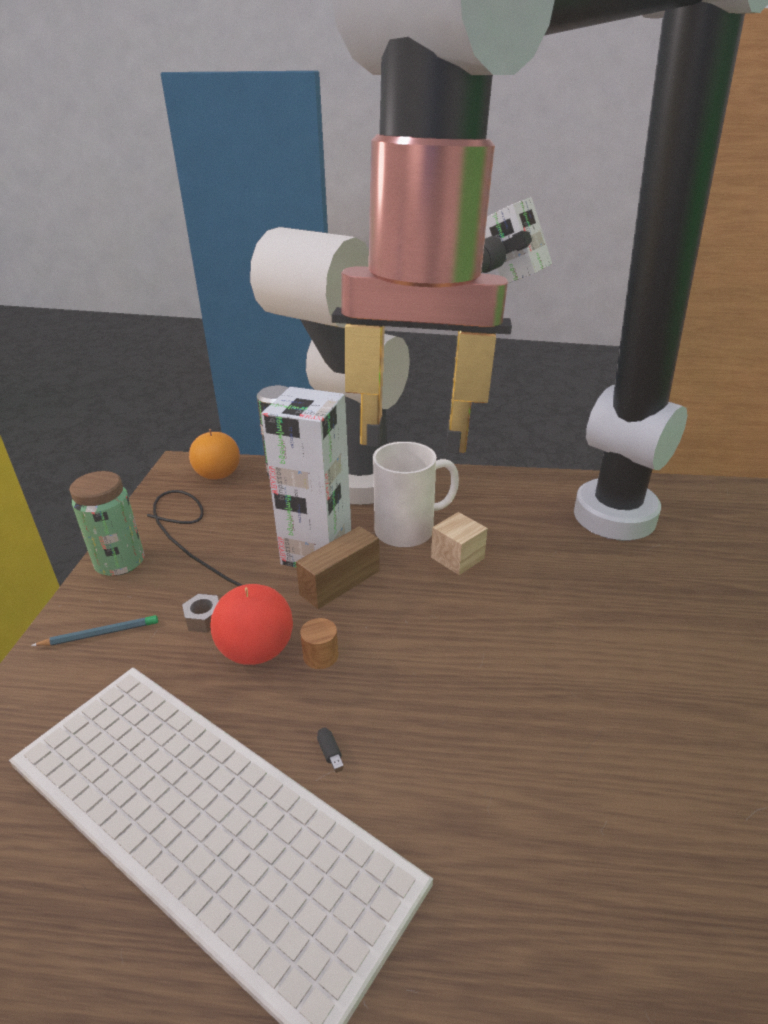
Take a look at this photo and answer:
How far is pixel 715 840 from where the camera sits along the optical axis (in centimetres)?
51.5

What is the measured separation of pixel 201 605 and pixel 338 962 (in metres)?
0.396

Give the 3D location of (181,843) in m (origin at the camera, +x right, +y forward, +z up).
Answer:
(-0.157, 0.500, -0.257)

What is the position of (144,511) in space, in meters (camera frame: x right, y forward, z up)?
(-0.336, 0.904, 0.001)

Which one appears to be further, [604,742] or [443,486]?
[443,486]

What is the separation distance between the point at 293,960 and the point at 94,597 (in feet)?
1.553

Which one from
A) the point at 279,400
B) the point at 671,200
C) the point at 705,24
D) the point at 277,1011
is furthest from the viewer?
the point at 279,400

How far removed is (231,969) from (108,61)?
15.018 ft

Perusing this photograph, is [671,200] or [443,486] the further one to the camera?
[443,486]

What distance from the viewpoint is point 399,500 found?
0.791 metres

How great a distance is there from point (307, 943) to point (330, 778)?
13.5 centimetres

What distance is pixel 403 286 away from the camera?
408mm

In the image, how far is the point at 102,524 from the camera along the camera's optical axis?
740 millimetres

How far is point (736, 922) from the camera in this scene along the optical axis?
0.466m

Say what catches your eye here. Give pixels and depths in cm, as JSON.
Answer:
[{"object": "plug", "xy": [330, 748], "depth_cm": 57.3}, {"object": "nut", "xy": [197, 608], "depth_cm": 72.8}]

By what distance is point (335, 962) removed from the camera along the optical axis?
433mm

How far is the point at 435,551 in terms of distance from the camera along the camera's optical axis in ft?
2.631

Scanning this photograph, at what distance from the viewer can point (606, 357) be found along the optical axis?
12.446ft
